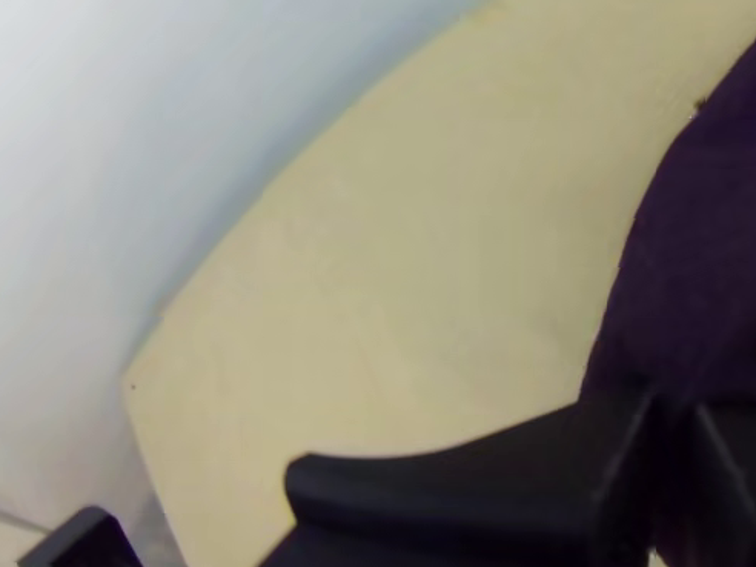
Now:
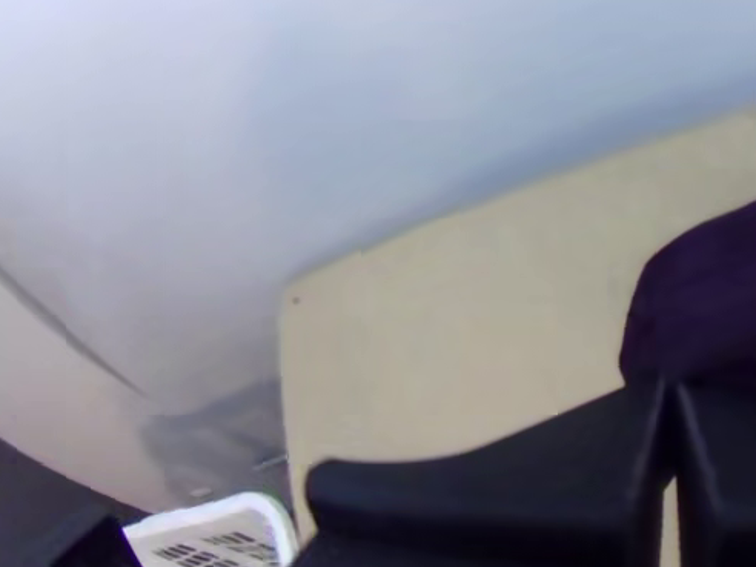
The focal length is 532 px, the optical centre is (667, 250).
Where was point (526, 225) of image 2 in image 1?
[279, 225]
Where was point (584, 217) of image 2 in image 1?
[325, 193]
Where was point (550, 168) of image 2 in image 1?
[295, 157]
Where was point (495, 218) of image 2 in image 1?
[254, 231]
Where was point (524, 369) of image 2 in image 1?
[309, 372]
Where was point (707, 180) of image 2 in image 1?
[432, 103]
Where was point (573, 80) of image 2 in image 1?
[274, 64]
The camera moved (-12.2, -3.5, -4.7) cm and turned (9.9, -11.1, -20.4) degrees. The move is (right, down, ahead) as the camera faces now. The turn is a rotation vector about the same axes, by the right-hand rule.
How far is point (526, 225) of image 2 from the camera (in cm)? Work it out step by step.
Match in image 1: (279, 225)
Lens distortion: too large to triangulate
Estimated depth ≈ 51.7 cm
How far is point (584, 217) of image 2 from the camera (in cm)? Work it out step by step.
Match in image 1: (325, 193)
Lens distortion: too large to triangulate
Estimated depth ≈ 51.9 cm
